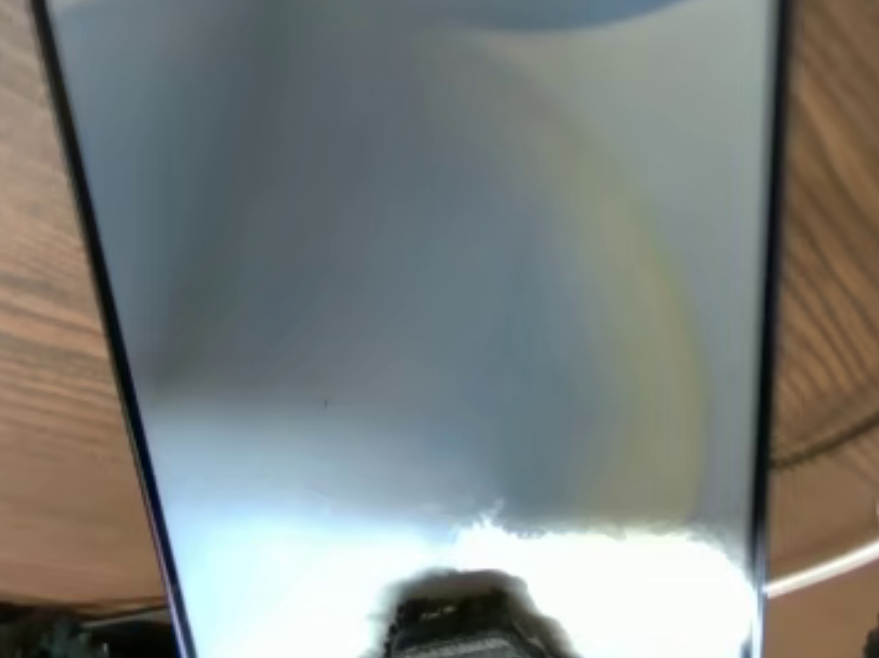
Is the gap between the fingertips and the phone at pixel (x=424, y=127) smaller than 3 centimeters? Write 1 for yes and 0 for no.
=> 0
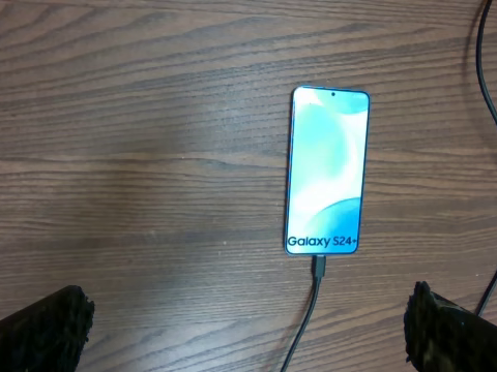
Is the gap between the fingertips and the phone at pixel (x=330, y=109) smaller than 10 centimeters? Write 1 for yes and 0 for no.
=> 0
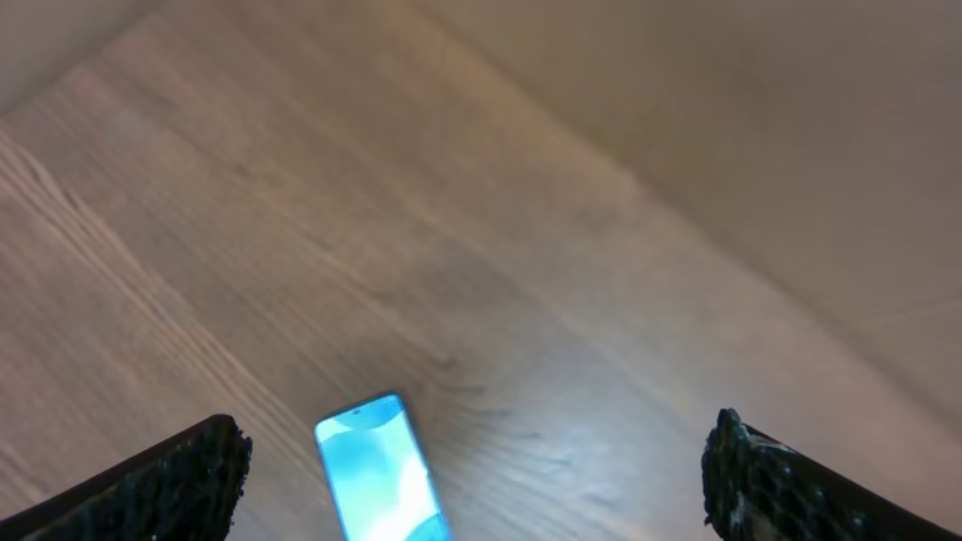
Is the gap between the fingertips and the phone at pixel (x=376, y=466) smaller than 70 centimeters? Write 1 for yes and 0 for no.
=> 1
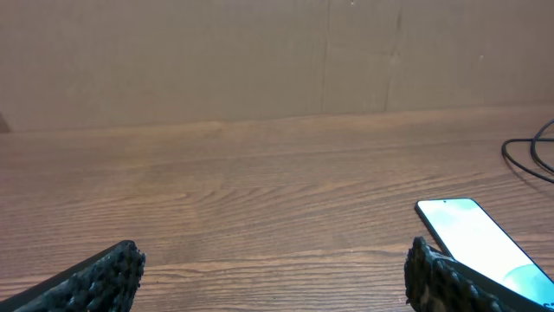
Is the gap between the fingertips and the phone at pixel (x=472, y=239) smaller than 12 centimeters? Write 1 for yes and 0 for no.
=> 0
